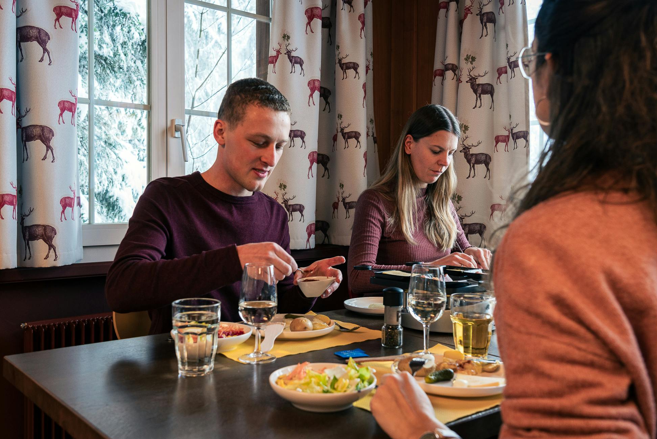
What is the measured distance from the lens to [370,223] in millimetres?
2423

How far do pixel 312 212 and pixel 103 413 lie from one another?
2.19 meters

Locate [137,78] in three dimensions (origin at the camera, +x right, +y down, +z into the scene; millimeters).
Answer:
(-883, -651, 2592)

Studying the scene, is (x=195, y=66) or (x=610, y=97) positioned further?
(x=195, y=66)

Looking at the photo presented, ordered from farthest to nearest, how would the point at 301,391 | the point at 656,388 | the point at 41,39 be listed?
1. the point at 41,39
2. the point at 301,391
3. the point at 656,388

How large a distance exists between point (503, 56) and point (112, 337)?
2403 millimetres

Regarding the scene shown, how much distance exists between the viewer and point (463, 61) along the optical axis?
3120mm

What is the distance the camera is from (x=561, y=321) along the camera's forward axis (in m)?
0.59

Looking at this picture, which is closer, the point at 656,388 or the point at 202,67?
the point at 656,388

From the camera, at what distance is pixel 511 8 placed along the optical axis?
2950 millimetres

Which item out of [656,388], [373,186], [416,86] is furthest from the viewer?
[416,86]

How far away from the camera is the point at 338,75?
319cm

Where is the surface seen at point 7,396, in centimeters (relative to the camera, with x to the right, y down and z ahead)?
(-125, 69, 218)

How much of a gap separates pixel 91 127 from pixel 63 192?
1.24 feet

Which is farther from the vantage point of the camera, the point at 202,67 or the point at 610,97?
the point at 202,67

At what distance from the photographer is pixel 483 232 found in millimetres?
3141

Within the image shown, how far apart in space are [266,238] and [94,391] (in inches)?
41.1

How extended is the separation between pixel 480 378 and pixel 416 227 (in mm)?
1519

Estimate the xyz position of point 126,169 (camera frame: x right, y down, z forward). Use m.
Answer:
(-0.92, -0.23, 2.56)

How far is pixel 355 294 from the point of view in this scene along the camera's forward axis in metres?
2.32

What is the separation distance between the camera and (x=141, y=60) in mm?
2607

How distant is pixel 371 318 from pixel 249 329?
45 cm

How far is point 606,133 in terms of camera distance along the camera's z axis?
660mm
